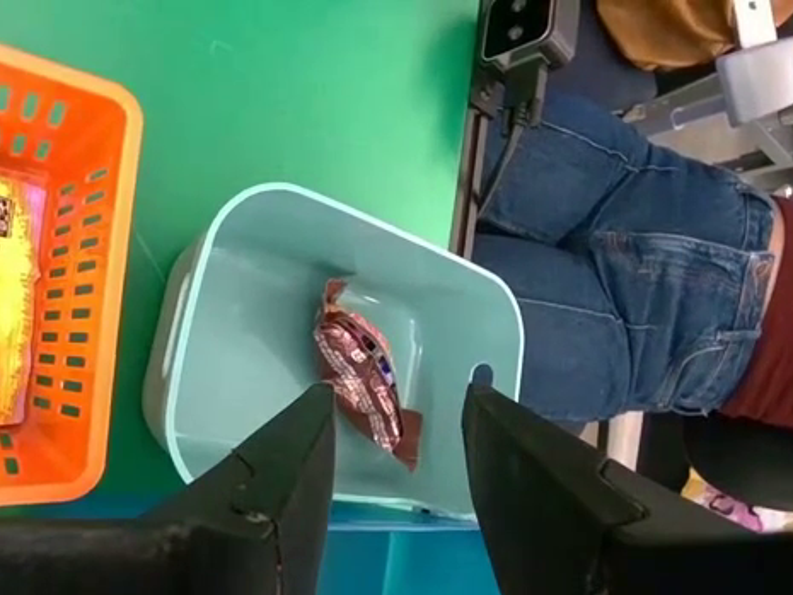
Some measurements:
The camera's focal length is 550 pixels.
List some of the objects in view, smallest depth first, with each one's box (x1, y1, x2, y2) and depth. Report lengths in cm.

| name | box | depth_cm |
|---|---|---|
| light blue plastic bin | [143, 184, 524, 517] | 22.8 |
| brown wrapped candy | [314, 280, 421, 471] | 23.2 |

